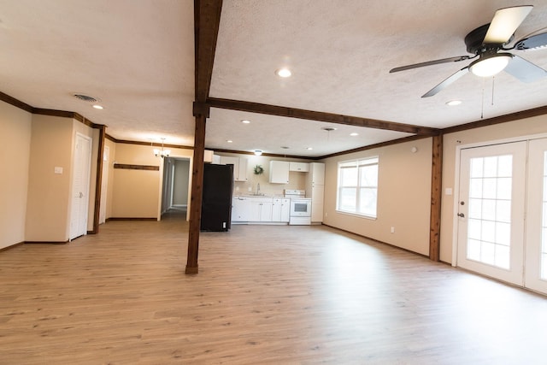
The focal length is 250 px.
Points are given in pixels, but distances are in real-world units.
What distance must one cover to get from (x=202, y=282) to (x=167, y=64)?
249 centimetres

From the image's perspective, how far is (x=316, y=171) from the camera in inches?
336

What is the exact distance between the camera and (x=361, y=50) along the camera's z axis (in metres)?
2.09

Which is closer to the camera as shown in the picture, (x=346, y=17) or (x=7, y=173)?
(x=346, y=17)

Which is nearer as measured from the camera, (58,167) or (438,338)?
(438,338)

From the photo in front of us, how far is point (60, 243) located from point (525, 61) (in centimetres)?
650

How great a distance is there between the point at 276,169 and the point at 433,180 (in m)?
4.68

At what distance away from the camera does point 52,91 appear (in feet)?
11.4

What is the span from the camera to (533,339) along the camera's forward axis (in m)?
2.17

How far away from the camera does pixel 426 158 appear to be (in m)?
4.87

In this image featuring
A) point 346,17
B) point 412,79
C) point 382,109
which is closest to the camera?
point 346,17

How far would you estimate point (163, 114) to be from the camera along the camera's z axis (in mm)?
4488

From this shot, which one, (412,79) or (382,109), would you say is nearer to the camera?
(412,79)

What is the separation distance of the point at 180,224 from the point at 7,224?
12.1 ft

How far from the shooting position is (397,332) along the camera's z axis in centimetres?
220

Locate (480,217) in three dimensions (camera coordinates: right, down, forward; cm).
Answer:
(324, 55, 395)

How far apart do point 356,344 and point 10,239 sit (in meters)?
5.30

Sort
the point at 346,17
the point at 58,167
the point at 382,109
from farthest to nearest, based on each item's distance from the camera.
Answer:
the point at 58,167, the point at 382,109, the point at 346,17

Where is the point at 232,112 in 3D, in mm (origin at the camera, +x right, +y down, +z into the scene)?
(-649, -1120, 4039)

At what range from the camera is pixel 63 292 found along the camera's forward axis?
2664mm

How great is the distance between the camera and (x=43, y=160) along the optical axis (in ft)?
14.6

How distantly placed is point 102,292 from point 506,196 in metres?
5.32

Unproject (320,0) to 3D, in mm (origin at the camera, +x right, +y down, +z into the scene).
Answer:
(291, -1117, 1551)
